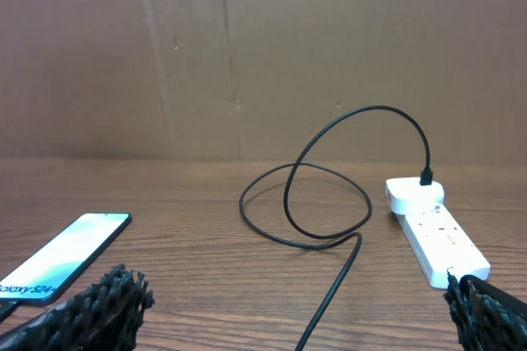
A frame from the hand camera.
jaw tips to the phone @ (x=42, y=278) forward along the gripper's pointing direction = 0.191 m.
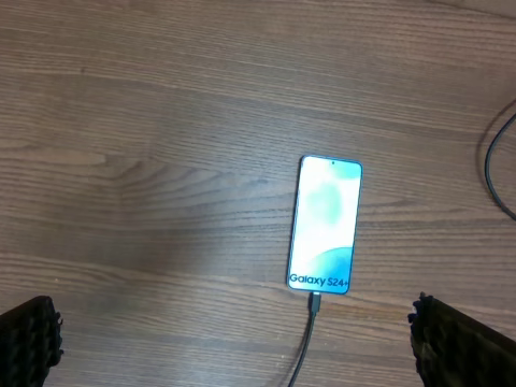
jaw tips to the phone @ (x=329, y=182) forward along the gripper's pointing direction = 0.305 m.
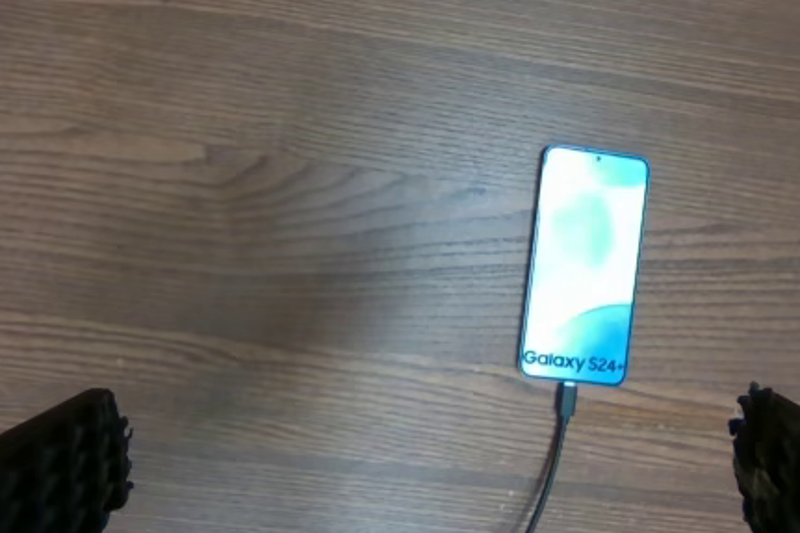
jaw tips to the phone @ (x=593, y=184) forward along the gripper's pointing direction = 0.308 m.
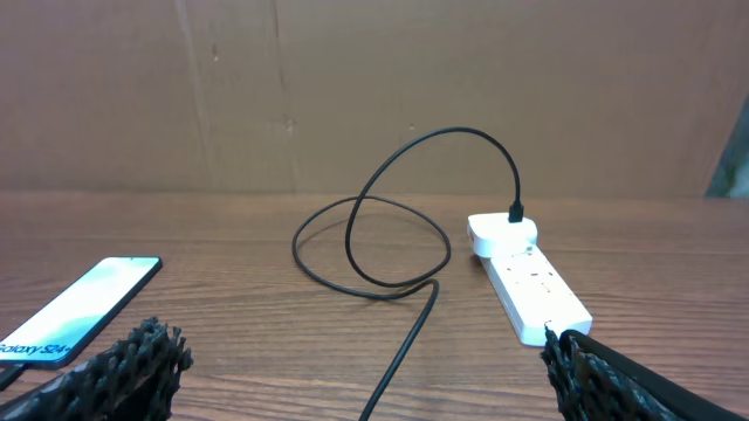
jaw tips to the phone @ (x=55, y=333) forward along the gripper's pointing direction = 0.191 m.
